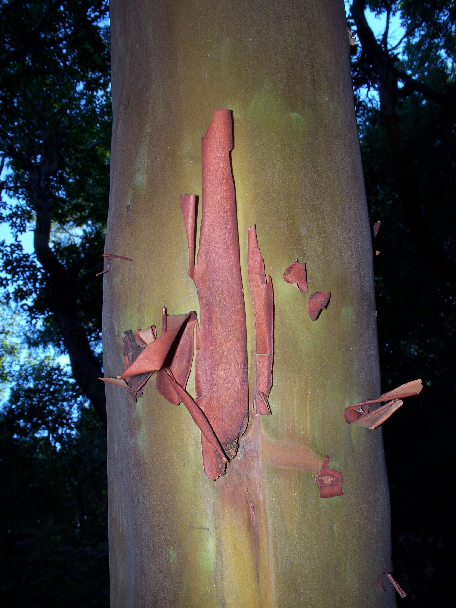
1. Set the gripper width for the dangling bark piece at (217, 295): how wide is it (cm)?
Approx. 3.5 centimetres
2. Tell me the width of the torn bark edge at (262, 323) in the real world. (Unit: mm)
Approx. 15 millimetres
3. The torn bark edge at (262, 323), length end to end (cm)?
Approx. 15.8 centimetres
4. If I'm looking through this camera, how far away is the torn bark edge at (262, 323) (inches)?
Approx. 17.2 inches
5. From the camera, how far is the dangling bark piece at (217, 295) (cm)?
Approx. 43.3 centimetres
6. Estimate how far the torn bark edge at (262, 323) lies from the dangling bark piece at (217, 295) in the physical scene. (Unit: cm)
Approx. 4.4 centimetres
